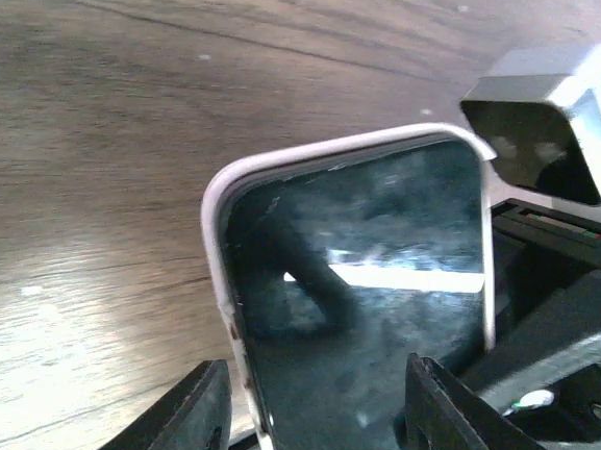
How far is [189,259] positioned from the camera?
0.166 m

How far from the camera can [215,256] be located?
8.9cm

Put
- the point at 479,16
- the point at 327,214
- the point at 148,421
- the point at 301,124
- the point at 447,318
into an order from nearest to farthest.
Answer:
the point at 148,421
the point at 327,214
the point at 447,318
the point at 301,124
the point at 479,16

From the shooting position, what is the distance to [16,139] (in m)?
0.125

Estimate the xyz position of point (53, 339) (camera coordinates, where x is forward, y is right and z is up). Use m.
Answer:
(0.138, -0.083, -0.038)

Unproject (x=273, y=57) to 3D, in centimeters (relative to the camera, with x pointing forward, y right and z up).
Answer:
(18.0, -1.2, 7.3)

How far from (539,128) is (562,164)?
0.045 feet

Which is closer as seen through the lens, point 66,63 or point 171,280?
point 66,63

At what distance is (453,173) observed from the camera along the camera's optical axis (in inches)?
4.08

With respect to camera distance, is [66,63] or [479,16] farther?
[479,16]

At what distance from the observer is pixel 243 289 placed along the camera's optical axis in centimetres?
9.1

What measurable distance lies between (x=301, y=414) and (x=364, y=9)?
0.639 ft

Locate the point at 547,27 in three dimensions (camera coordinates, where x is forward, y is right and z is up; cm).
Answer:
(36.1, 22.4, 17.9)

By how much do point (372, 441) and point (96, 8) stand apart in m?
0.160

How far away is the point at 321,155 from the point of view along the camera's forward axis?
0.093 metres

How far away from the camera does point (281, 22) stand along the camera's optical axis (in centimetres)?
18.0

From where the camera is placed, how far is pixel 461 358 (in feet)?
0.399

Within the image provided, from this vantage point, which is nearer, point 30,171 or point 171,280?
point 30,171

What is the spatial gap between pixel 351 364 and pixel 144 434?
61mm

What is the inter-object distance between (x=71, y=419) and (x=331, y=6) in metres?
0.206

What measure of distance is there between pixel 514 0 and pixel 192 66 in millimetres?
286

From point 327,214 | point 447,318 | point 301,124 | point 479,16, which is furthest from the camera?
point 479,16

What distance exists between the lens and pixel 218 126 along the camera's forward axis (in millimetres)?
167
